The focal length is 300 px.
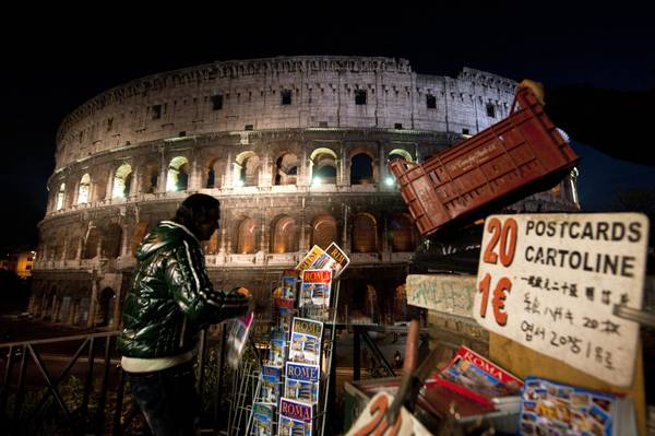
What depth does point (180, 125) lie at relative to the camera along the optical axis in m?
19.4

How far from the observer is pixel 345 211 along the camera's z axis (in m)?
16.7

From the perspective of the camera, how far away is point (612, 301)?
3.80 feet

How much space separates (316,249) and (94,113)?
90.1 ft

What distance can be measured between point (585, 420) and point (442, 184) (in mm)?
2455

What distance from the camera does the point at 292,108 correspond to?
18156mm

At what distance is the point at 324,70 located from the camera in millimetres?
18266

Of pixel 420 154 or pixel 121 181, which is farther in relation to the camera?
pixel 121 181

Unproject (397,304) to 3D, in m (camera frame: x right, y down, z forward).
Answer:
(4.03, 4.93, 16.89)

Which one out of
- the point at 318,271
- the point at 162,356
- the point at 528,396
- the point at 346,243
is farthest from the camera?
the point at 346,243

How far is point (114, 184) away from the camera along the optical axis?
20453 mm

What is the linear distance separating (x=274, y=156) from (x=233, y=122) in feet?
12.1

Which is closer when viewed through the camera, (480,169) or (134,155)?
(480,169)

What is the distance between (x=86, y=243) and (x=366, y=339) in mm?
24143

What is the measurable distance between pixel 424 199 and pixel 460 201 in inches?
15.1

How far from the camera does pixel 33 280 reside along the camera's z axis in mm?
23891

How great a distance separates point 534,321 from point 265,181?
16873 millimetres

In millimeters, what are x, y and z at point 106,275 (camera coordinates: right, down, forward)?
(-14170, 3709, 18922)

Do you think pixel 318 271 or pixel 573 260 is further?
pixel 318 271

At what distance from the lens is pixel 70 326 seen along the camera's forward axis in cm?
1972

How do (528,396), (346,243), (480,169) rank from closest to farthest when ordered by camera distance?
(528,396) < (480,169) < (346,243)

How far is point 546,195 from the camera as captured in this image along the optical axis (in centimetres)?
1945

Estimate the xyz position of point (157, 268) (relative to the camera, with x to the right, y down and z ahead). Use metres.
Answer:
(-1.30, 0.38, 2.26)
